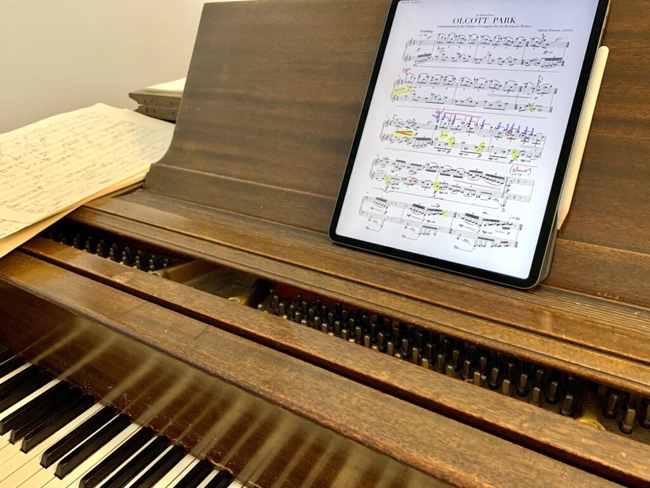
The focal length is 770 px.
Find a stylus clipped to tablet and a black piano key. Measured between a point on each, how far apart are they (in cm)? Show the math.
Stylus clipped to tablet: pixel (583, 134), depth ≈ 62.1 cm
Black piano key: pixel (91, 445), depth ≈ 65.7 cm
Difference in the image plane ≈ 48.3 cm
Depth difference = 65.7 − 62.1 = 3.6 cm
Total distance = √(difference in the image plane² + depth difference²) = √(48.3² + 3.6²) = 48.4 cm
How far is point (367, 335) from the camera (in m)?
0.639
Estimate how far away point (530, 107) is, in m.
0.636
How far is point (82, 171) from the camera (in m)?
0.858
